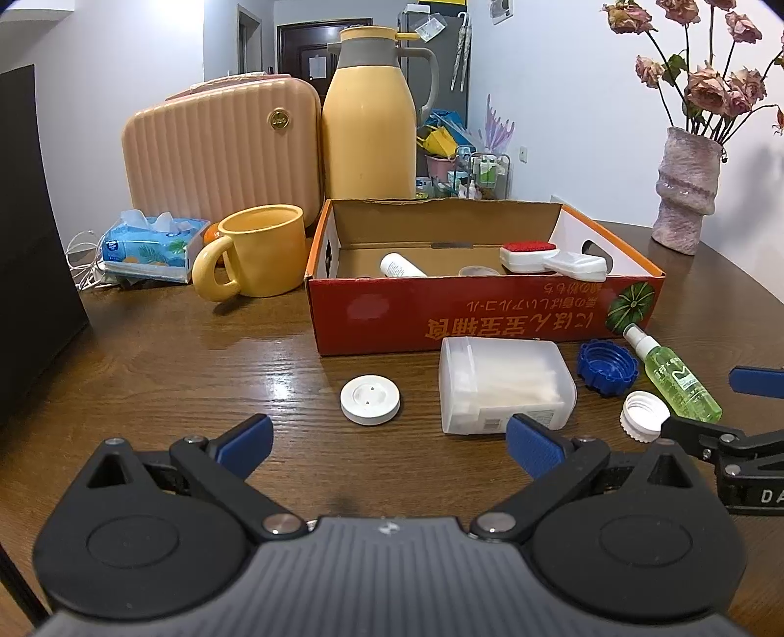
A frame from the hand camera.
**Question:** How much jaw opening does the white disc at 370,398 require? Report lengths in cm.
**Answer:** 4.1

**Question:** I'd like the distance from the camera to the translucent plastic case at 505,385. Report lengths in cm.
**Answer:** 21.1

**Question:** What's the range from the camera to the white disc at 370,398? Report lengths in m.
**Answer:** 0.245

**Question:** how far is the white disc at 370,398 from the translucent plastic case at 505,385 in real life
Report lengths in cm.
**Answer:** 9.0

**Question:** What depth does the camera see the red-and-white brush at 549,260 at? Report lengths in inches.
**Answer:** 11.8

